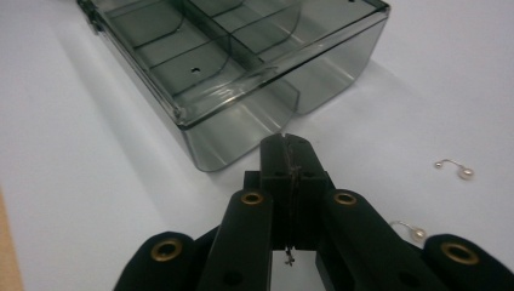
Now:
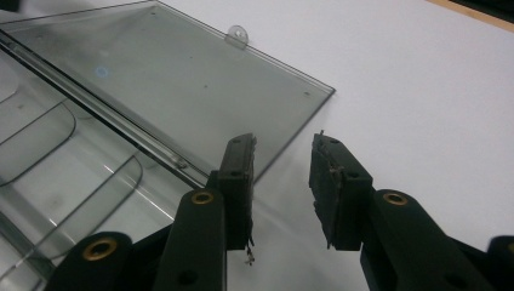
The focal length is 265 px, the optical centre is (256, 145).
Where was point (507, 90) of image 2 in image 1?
out of view
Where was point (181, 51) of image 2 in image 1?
out of view
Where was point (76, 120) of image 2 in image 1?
[243, 0]
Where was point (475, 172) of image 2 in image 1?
out of view
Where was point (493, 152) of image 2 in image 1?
out of view
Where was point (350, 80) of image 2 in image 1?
[474, 13]
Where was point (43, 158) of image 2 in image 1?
[219, 15]
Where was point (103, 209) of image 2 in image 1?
[261, 47]
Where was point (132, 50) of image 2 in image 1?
out of view
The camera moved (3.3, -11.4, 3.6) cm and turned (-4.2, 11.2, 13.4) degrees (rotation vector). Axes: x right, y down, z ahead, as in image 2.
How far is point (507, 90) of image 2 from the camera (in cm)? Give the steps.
Same point in image 1: out of view, so can't triangulate
Depth by eye ≈ 21.0 cm
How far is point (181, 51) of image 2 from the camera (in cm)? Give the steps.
Same point in image 1: out of view, so can't triangulate
Depth by eye ≈ 21.1 cm
